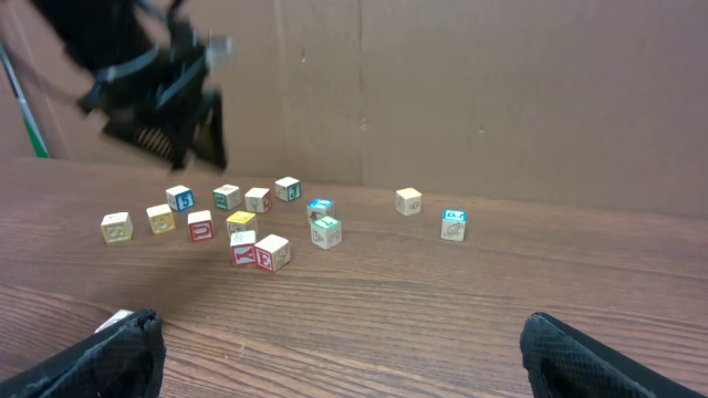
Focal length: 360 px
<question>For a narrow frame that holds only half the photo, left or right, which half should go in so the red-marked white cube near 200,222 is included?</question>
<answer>Left</answer>
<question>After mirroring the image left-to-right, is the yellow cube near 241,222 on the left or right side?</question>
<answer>Right</answer>
